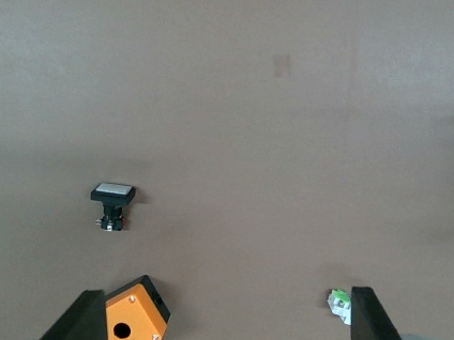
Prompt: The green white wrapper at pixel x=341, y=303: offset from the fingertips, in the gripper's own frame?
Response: Right by 4.8 in / down by 7.4 in / forward by 14.7 in

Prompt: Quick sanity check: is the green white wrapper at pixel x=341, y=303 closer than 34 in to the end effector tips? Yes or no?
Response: Yes

